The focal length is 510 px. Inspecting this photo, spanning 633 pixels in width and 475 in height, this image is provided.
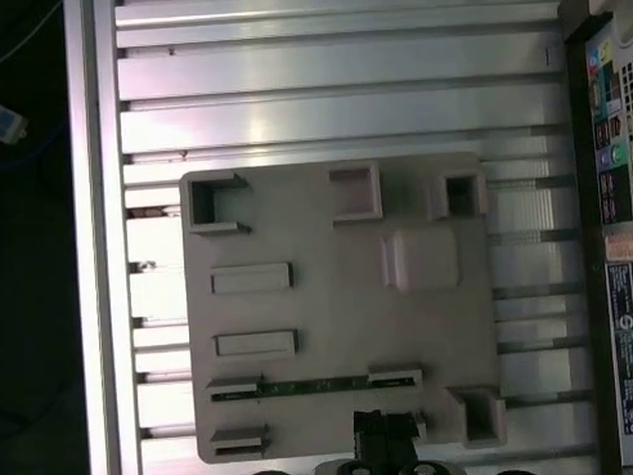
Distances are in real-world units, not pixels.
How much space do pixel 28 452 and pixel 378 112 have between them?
1.248 meters

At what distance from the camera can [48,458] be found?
1.212m

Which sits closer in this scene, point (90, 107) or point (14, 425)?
point (90, 107)

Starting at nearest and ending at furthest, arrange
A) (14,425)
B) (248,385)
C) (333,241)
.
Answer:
(248,385) → (333,241) → (14,425)

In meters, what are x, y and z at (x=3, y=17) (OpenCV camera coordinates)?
(-0.747, -0.526, 1.264)

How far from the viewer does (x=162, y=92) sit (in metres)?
0.383

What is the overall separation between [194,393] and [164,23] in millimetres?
272

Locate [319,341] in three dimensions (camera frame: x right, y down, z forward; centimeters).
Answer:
(0.3, 7.4, 36.1)

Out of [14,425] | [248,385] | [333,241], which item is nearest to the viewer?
[248,385]

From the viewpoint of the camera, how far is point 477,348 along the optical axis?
357mm

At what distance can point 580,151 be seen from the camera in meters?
0.347

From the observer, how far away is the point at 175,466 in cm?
37.1

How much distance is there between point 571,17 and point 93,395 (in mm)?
430

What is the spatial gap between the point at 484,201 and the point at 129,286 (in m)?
0.257

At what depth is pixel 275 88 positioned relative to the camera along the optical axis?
1.244 ft

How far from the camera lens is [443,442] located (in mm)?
354

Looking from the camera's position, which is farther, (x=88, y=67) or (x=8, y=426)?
(x=8, y=426)

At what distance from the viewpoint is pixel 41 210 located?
1227 mm

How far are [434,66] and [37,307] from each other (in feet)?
3.788

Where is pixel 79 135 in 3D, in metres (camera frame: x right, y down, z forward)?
(-0.173, -0.074, 0.383)

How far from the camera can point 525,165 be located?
0.367 metres

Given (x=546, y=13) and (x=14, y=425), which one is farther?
(x=14, y=425)

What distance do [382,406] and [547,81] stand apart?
10.53 inches
